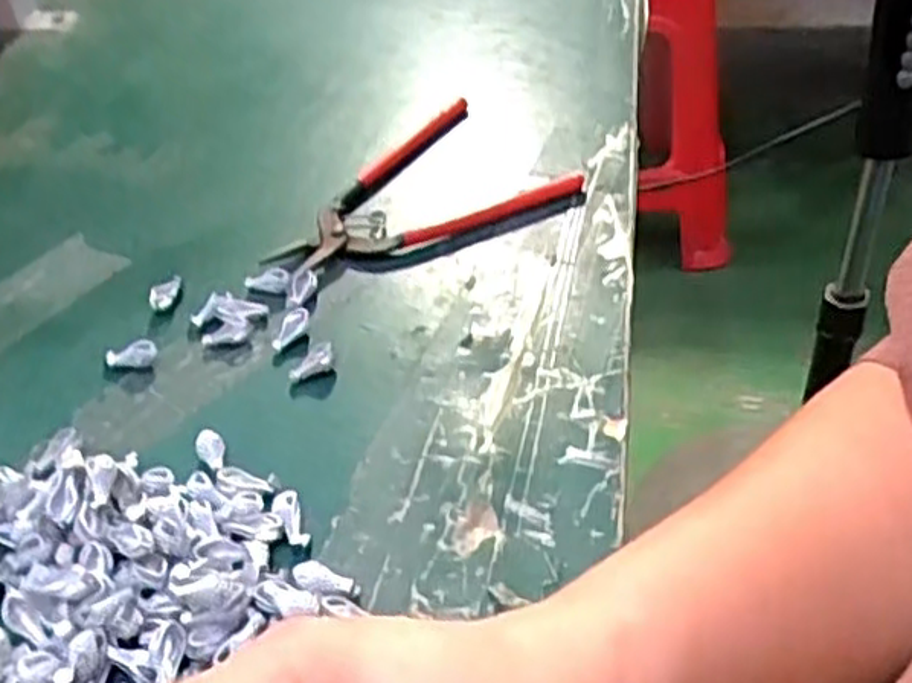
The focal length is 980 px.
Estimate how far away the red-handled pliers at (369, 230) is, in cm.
48.1
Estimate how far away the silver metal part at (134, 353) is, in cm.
40.7
